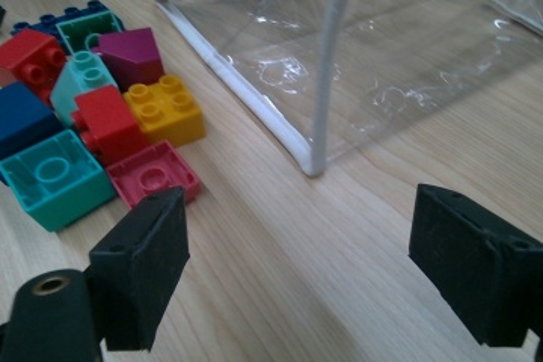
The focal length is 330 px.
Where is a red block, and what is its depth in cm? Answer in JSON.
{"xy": [110, 119], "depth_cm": 14.4}
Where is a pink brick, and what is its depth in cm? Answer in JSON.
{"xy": [154, 175], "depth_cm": 15.3}
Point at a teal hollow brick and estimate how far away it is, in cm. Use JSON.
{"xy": [53, 177], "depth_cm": 14.0}
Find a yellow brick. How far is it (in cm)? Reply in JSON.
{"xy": [162, 106], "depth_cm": 16.5}
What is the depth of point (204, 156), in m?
0.173
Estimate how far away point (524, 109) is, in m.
0.206
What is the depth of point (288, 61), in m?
0.220
